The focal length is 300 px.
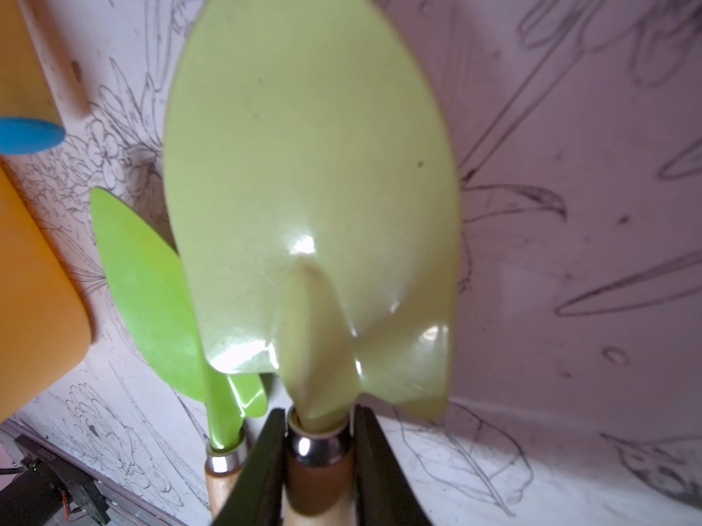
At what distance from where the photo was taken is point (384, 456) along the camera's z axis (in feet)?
0.24

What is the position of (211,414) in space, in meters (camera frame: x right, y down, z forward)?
(-0.061, 0.061, 0.123)

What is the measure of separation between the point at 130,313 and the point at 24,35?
0.09 meters

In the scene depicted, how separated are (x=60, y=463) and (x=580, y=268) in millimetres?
528

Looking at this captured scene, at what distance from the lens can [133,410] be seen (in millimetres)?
190

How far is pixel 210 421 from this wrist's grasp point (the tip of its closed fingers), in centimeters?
6.1

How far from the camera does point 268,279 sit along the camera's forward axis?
7.4 centimetres

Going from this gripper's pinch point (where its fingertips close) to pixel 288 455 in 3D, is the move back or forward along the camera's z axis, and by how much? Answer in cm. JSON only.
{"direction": "back", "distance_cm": 1.7}

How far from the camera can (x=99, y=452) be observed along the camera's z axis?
263mm

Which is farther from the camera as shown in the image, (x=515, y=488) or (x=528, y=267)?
(x=515, y=488)

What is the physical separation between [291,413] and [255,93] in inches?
2.93

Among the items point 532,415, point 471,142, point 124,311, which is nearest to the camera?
point 471,142

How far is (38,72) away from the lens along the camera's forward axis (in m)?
0.08

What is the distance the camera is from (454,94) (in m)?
0.06

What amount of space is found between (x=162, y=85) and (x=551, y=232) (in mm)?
108

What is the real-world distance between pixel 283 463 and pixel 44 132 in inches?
4.62

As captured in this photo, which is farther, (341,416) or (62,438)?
(62,438)

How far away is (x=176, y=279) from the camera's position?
93mm

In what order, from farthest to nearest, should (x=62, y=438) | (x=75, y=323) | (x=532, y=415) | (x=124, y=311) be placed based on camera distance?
(x=62, y=438), (x=75, y=323), (x=124, y=311), (x=532, y=415)

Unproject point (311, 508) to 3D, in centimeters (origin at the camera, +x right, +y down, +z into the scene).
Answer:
(-1.1, 5.9, 7.7)

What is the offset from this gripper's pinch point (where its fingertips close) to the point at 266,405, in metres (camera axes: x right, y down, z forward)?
(-0.025, 0.005, 0.022)

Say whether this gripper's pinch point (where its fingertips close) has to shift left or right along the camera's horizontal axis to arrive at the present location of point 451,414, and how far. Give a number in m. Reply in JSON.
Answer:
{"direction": "right", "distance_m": 0.039}

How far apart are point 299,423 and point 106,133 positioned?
11.5cm

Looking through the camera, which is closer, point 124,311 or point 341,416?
point 341,416

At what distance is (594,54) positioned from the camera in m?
0.05

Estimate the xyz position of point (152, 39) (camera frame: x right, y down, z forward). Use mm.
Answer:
(-57, -60, 78)

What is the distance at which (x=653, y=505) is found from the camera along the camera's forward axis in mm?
82
